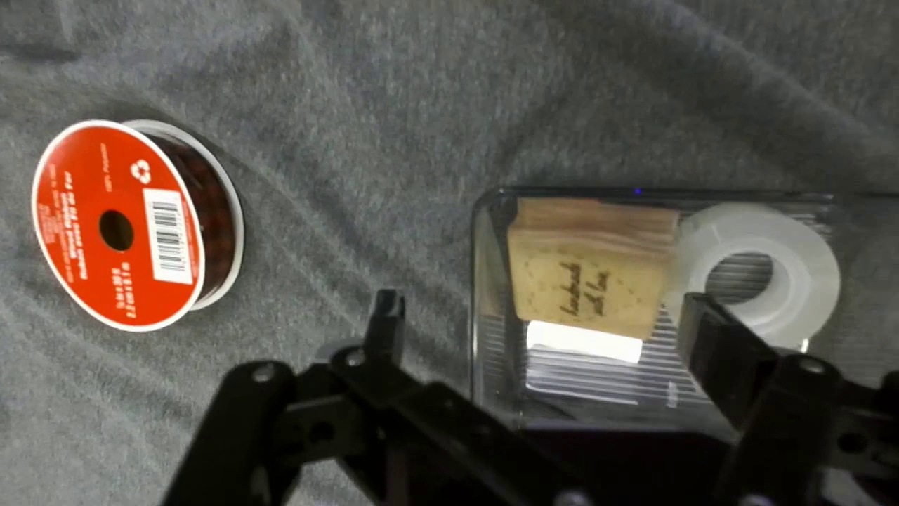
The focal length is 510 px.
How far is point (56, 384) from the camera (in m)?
0.316
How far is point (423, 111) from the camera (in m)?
0.212
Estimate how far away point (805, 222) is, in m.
0.186
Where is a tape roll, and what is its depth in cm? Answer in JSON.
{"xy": [135, 204], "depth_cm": 23.7}
